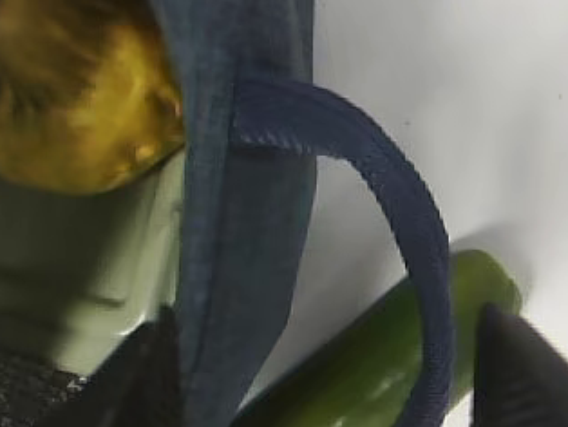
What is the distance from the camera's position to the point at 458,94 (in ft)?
1.124

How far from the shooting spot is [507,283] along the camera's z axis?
0.317 metres

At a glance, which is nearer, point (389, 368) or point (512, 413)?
point (512, 413)

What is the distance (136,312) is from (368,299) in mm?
92

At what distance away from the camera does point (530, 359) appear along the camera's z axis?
10.3cm

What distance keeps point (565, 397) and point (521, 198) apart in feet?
0.813

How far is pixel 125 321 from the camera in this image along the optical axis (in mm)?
296

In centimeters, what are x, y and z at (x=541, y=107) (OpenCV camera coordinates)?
(9.9, -4.1, 33.5)

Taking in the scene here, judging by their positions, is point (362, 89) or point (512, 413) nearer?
point (512, 413)

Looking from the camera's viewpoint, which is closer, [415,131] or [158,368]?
[158,368]

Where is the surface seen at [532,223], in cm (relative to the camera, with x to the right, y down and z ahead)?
(9.4, 0.4, 33.1)

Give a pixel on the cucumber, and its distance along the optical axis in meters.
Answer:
[328, 418], 0.304 meters

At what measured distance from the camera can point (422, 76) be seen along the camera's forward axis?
13.65 inches

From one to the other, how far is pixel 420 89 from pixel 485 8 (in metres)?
0.041

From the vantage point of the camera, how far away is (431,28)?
0.348 metres

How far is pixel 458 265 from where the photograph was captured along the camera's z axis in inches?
12.29

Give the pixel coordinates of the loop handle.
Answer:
[409, 194]

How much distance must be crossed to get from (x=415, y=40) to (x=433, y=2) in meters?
0.017

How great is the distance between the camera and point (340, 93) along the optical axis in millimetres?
355
